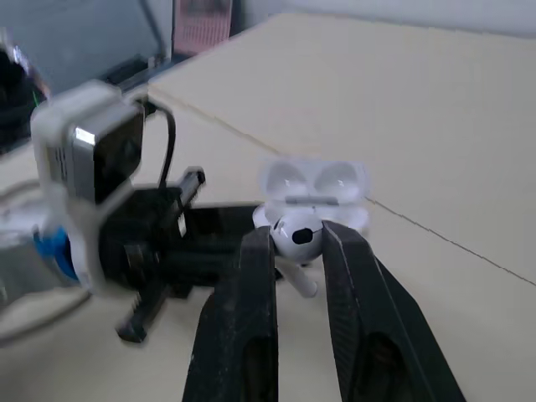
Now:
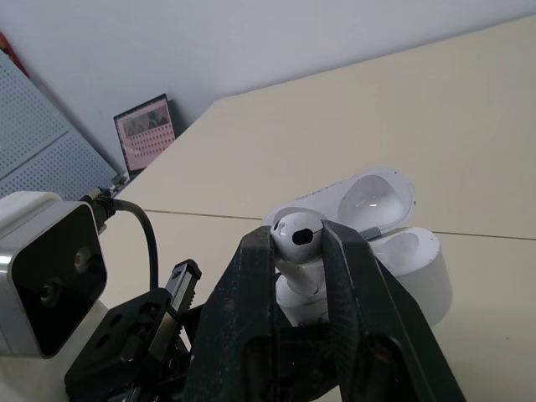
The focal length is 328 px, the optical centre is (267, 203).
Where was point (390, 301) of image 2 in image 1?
on the gripper
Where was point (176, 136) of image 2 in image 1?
[229, 33]
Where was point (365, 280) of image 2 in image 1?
on the gripper
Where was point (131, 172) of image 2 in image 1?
[174, 52]
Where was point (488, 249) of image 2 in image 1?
[455, 260]
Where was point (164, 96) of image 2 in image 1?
out of view
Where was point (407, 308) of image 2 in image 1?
on the gripper
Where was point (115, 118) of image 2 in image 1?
out of view
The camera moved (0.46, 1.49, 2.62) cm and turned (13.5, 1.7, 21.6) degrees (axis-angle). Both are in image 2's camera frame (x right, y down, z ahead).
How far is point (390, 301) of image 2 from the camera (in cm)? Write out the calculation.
In image 1: it moves with the camera, so can't triangulate
Estimated depth: about 6.5 cm
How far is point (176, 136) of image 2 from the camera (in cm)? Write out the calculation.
In image 1: (229, 33)
Lens distortion: small
Corrected for the turn = (229, 33) rotated by (-13.5, -1.7, -21.6) degrees = (181, 144)
Parallax in y = 144 - 136 = 8 px, too small to triangulate
Estimated depth: about 88.5 cm
